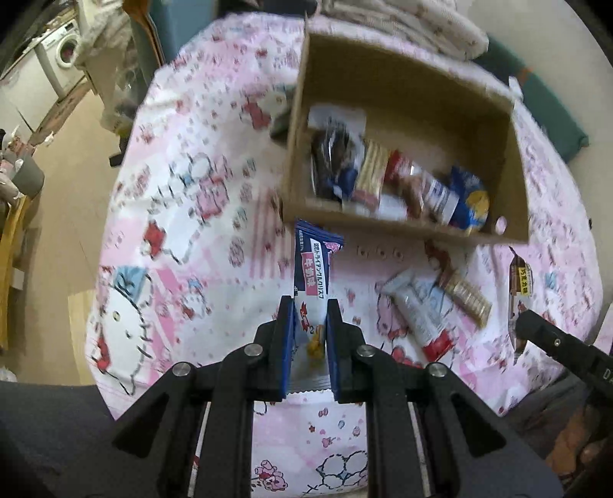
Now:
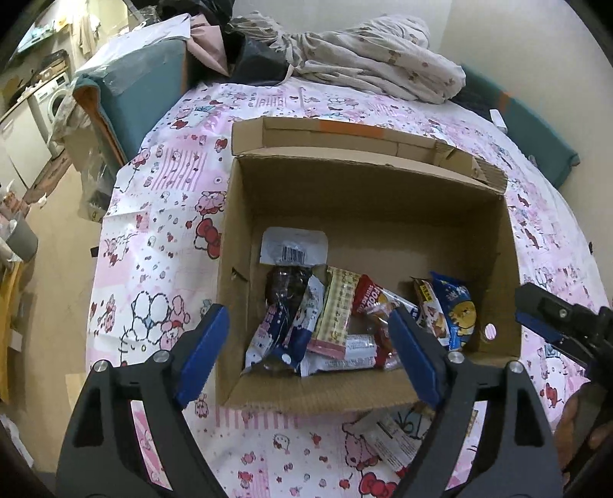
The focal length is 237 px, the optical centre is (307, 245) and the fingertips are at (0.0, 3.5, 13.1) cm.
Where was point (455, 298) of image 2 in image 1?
[471, 186]
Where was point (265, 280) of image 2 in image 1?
[311, 140]
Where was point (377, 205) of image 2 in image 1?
[408, 100]
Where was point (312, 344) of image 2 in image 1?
[354, 189]
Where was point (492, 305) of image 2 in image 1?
[503, 198]
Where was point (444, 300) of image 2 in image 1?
[461, 186]
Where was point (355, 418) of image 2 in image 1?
[387, 276]
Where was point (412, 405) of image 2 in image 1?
[436, 276]
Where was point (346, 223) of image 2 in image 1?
[380, 112]
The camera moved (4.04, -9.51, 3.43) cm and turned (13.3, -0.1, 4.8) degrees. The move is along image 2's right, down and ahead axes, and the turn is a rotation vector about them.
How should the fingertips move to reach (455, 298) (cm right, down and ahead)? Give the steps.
Match in image 1: (471, 186)
Lens distortion: too large to triangulate
Estimated depth ≈ 22.3 cm
Right of the camera ≈ 16.6 cm
Down from the camera ≈ 6.0 cm
Offset = (right, down, depth) − fingertips = (16.6, 6.0, 22.3) − (0.0, 3.5, 13.1) = (16.6, 2.5, 9.2) cm
Would the fingertips close on that exact spot? no
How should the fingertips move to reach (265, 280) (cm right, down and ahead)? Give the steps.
Match in image 1: (311, 140)
Lens distortion: too large to triangulate
Estimated depth ≈ 23.7 cm
Right of the camera = (x − centre x) × depth / focal length = (265 − 307) × 23.7 / 237 = -4.2 cm
Down from the camera = (y − centre y) × depth / focal length = (280 − 245) × 23.7 / 237 = 3.5 cm
Offset = (right, down, depth) − fingertips = (-4.2, 3.5, 23.7) − (0.0, 3.5, 13.1) = (-4.2, 0.0, 10.6) cm
Would the fingertips close on that exact spot? no
